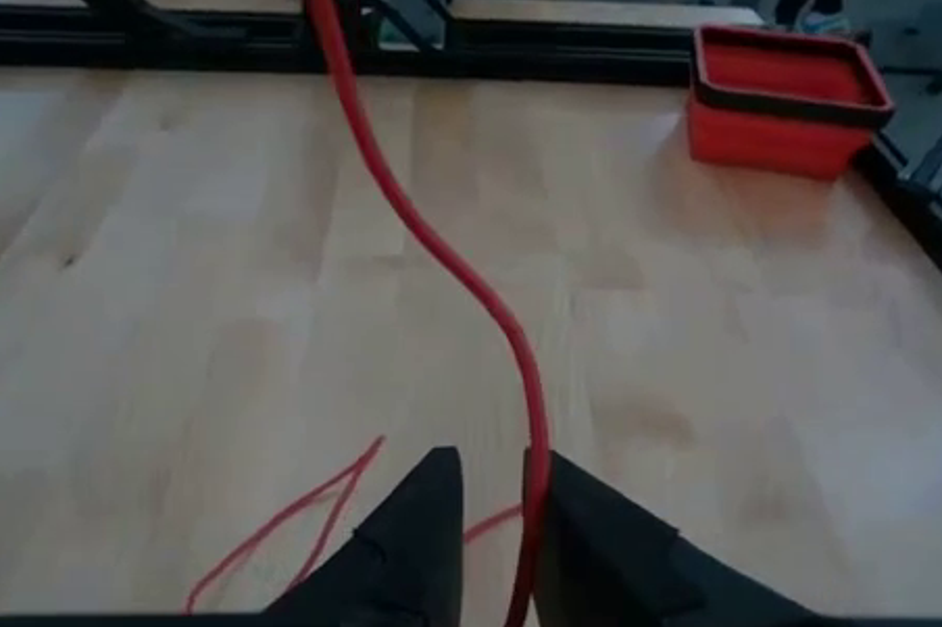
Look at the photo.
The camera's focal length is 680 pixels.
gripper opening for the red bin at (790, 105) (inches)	4.5
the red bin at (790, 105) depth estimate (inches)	15.7
